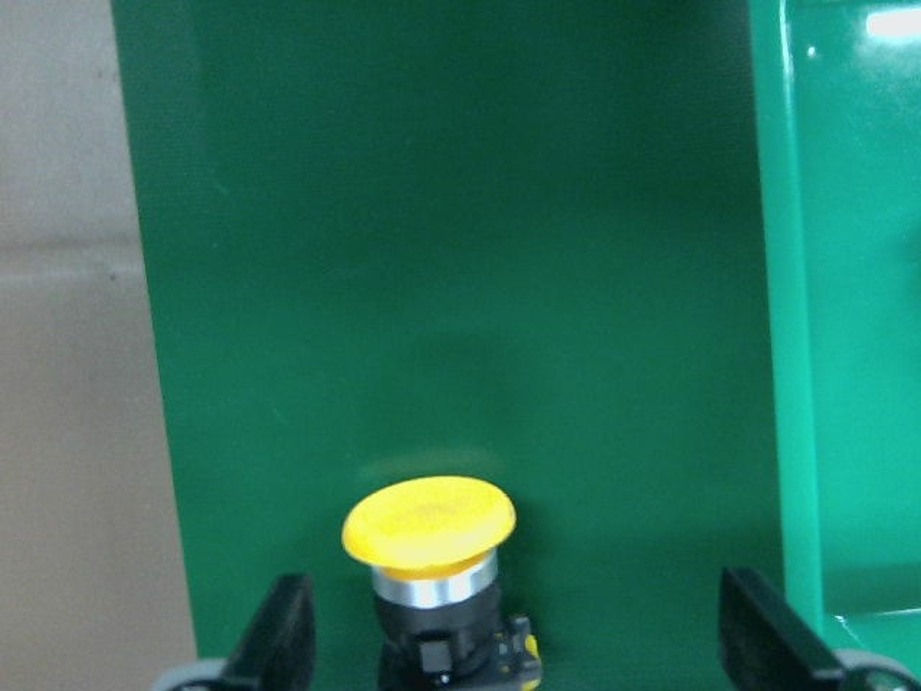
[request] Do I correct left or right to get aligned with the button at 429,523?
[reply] Left
